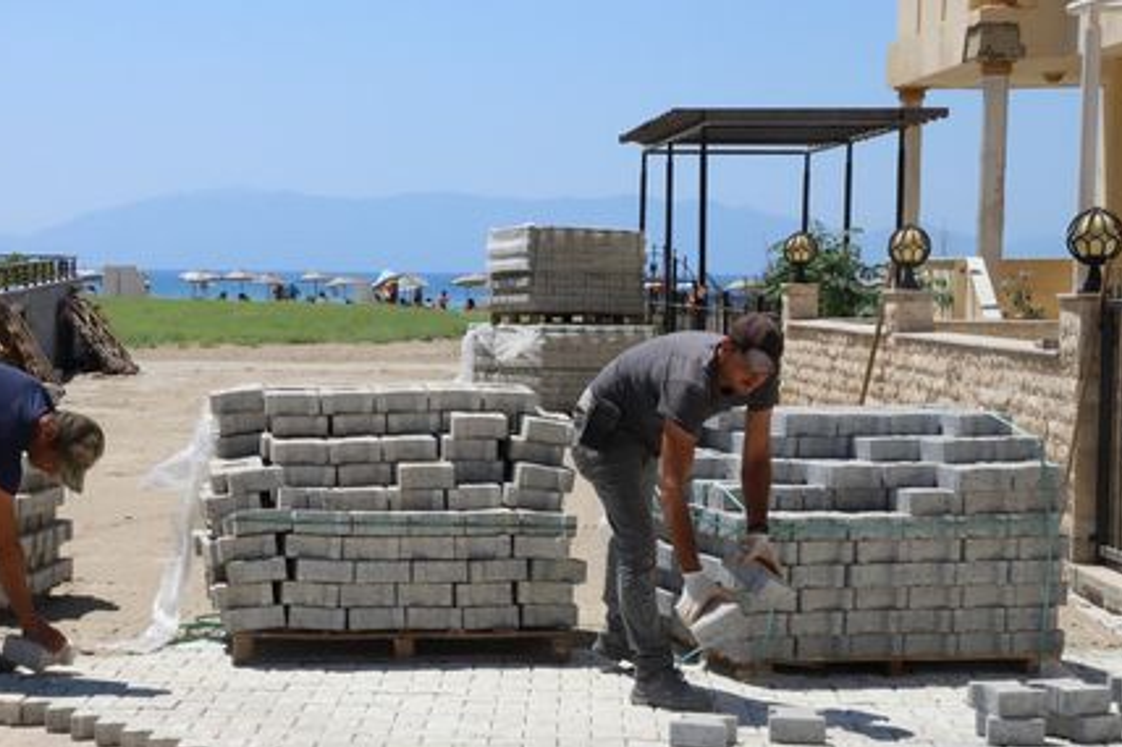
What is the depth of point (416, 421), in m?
10.906
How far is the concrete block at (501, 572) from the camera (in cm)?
1041.4
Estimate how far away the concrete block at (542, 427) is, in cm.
1075.0
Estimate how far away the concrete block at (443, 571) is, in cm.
1038.3
